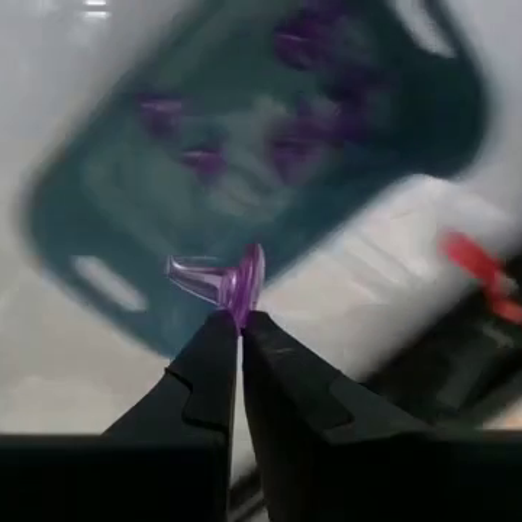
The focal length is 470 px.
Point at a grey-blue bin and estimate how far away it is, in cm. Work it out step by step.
Position in the image: (257, 152)
Endpoints: (172, 28), (313, 244)
Span in pixels = sqrt((313 - 172)^2 + (244 - 28)^2) = 258 px
Real span ≈ 10.5 cm
Distance = focal length * real span / span in pixels = 470 * 10.5 / 258 = 19.1 cm
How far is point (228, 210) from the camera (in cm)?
22.6
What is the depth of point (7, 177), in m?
0.221
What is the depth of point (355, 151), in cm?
20.3
